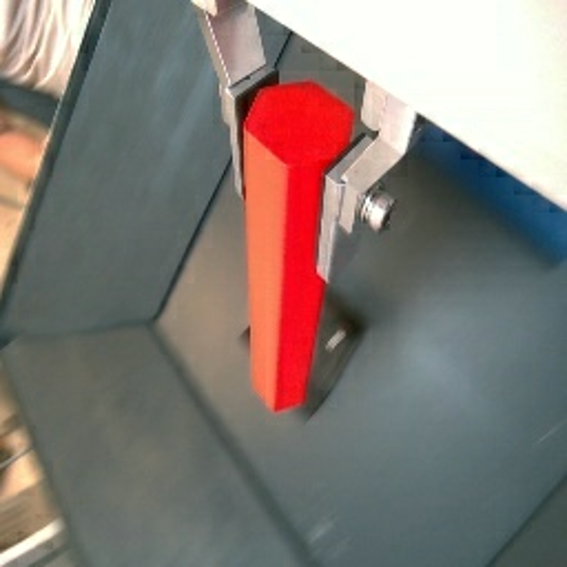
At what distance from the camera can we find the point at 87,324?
55.6 centimetres

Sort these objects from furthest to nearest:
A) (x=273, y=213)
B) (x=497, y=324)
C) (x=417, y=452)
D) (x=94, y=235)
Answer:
(x=94, y=235) > (x=417, y=452) > (x=497, y=324) > (x=273, y=213)

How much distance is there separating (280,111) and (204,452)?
1.440ft

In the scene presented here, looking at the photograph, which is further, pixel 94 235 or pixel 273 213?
pixel 94 235

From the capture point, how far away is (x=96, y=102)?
46.1cm

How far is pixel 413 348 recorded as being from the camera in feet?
1.283

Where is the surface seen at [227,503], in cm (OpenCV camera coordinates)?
(-6.7, 22.0, 45.7)

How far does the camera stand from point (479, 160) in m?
0.323

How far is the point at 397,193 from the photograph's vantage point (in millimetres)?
404

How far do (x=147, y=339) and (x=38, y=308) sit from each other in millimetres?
168

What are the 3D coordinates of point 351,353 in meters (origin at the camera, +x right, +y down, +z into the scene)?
(0.089, 0.063, 0.417)

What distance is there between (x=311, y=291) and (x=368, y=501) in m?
0.330

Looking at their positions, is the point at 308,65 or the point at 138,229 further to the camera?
the point at 138,229

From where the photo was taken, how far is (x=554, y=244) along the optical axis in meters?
0.294

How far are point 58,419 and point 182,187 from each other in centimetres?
31.0

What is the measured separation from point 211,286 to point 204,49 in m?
0.247

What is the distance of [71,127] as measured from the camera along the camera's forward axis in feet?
1.532

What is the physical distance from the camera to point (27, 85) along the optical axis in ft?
2.587

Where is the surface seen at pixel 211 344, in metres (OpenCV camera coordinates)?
(-0.099, 0.069, 0.522)

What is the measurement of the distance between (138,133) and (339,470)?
0.431m

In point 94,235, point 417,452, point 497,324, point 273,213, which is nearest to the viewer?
point 273,213

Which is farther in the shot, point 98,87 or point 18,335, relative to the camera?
point 18,335

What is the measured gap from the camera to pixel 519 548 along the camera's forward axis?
33.0cm
